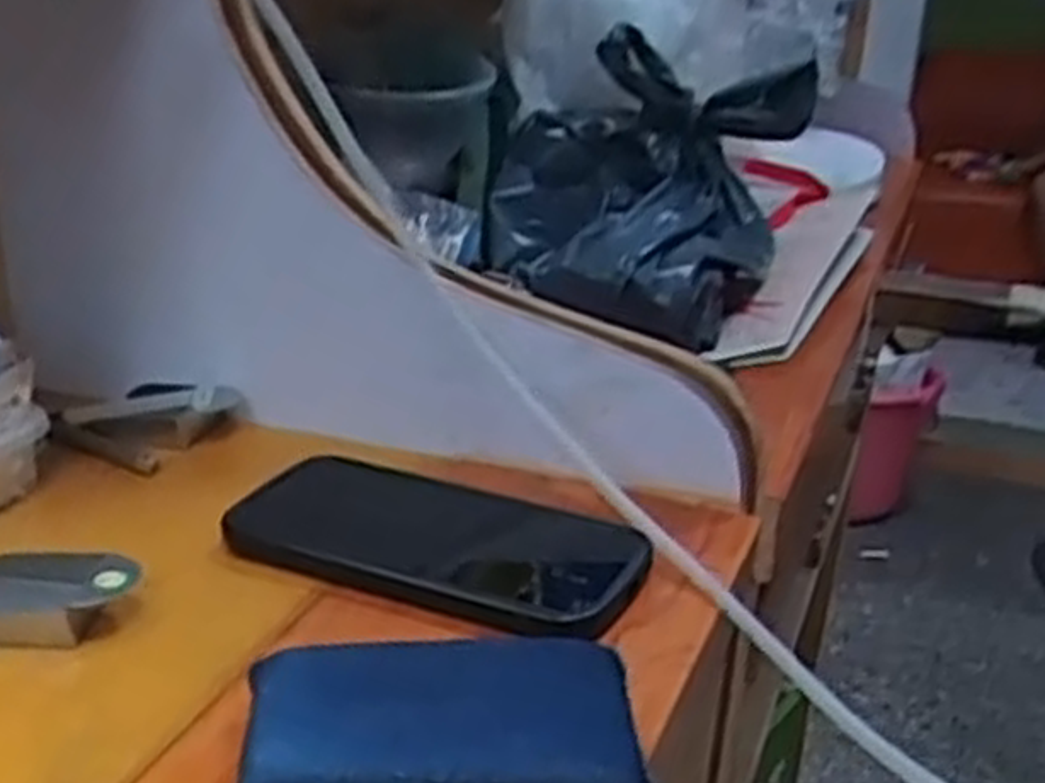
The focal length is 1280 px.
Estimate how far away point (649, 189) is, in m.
0.68
